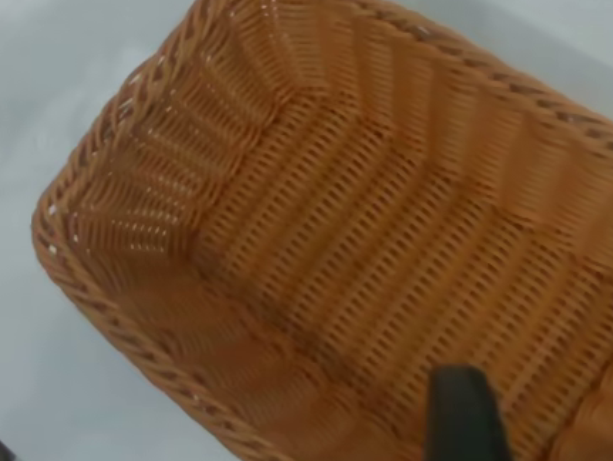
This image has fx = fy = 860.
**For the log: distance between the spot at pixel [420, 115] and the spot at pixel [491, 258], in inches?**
around 3.2 inches

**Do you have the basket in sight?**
yes

